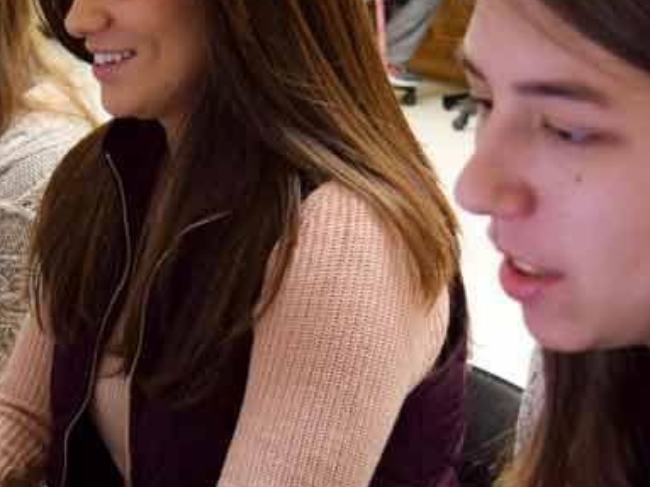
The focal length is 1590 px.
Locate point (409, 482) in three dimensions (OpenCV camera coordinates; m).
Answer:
(0.07, 0.19, 1.26)

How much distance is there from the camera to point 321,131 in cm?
128

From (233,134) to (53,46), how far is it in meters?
0.58

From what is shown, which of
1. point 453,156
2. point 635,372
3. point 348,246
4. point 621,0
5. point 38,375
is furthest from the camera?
point 453,156

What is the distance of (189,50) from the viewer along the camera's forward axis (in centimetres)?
131

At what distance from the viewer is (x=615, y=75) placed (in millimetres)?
815

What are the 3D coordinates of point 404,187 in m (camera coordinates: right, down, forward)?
(0.06, -0.04, 1.27)

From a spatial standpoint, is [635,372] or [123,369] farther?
[123,369]

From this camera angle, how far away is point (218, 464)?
125 centimetres

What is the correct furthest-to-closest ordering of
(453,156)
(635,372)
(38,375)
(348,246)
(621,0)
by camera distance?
(453,156) → (38,375) → (348,246) → (635,372) → (621,0)

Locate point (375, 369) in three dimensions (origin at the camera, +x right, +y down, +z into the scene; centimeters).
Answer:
(4, 9, 118)

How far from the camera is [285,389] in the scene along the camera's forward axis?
3.85 ft

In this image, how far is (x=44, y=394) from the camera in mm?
1428

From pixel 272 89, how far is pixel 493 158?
1.45ft

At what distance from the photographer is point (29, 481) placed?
141cm

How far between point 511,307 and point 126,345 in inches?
121

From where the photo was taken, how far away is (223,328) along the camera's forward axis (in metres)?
1.23

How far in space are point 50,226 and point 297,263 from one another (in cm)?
33

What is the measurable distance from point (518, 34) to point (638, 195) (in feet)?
0.34

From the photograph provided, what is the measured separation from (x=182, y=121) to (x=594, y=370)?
46 cm

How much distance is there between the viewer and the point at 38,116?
69.3 inches

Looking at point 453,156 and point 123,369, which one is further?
point 453,156

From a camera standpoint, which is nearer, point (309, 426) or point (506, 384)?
point (309, 426)
